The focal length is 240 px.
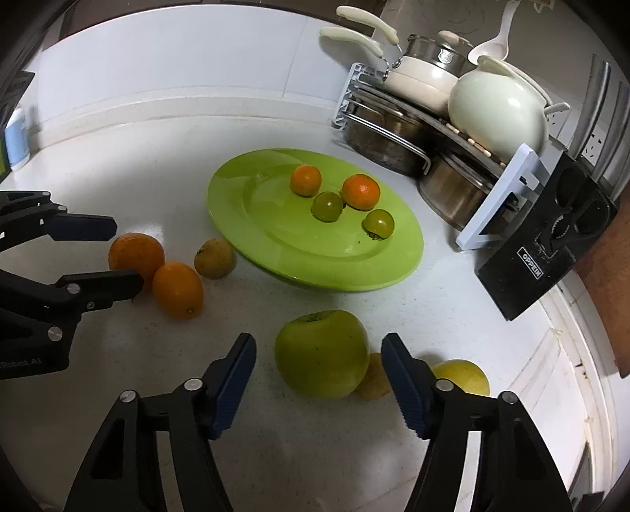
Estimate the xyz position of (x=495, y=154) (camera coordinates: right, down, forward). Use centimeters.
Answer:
(22.2, -14.6, 21.9)

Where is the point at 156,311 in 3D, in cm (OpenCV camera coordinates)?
(-10.5, 2.7, 13.0)

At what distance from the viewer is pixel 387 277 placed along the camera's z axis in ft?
0.606

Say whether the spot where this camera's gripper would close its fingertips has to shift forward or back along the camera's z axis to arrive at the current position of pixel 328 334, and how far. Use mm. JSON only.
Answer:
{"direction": "back", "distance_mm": 21}

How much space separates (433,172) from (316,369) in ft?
1.154

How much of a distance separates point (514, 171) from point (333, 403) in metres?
0.275

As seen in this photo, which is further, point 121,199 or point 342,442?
point 121,199

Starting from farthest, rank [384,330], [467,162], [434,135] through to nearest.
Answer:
[434,135] → [467,162] → [384,330]

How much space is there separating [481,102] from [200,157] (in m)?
0.358

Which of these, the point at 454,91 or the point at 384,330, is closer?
the point at 384,330

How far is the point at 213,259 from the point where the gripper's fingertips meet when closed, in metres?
0.083

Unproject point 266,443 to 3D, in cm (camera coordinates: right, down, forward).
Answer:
(-2.8, 9.2, 10.4)

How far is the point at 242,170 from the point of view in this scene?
0.233 metres

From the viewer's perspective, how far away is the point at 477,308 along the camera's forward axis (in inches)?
8.85

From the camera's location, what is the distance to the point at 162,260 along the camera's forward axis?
5.17 inches

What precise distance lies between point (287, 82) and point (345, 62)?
0.444 ft

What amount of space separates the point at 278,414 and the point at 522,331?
311 millimetres

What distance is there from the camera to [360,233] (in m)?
0.234

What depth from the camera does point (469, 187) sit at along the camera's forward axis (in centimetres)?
28.2

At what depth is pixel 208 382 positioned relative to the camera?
7.4 cm

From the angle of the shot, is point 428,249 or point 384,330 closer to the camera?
point 384,330

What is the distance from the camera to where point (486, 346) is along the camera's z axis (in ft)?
0.634

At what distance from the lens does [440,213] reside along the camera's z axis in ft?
1.104

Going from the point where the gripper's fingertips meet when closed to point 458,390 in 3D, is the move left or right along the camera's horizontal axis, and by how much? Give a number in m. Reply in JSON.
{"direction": "right", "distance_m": 0.047}

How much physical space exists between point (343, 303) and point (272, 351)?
0.066 m

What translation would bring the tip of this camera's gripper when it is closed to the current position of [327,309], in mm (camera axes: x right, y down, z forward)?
(5, -9, 43)

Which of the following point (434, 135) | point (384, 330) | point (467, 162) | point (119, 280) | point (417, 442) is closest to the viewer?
point (119, 280)
